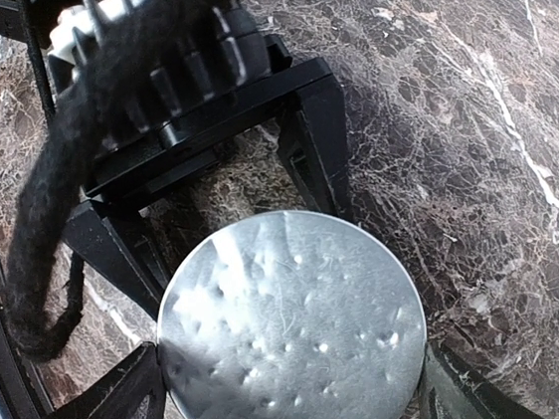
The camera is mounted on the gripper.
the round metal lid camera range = 9 centimetres
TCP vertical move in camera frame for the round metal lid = up
